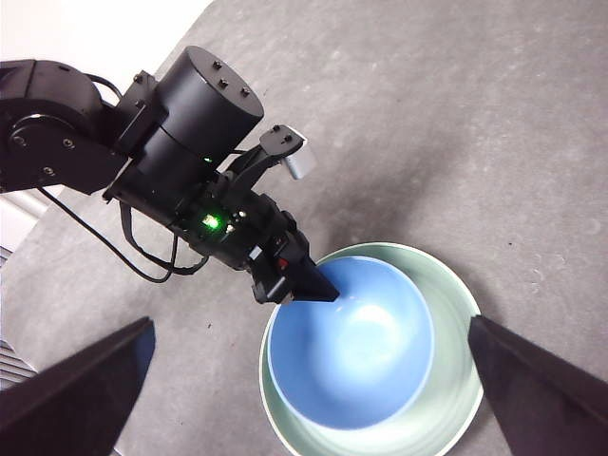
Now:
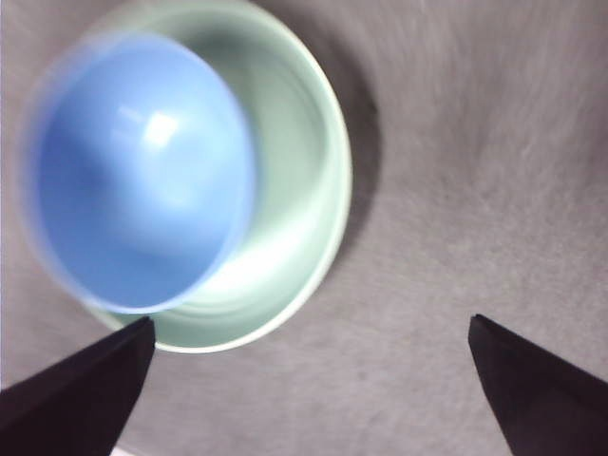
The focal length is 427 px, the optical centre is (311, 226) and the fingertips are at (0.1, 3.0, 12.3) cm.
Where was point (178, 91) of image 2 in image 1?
[382, 295]
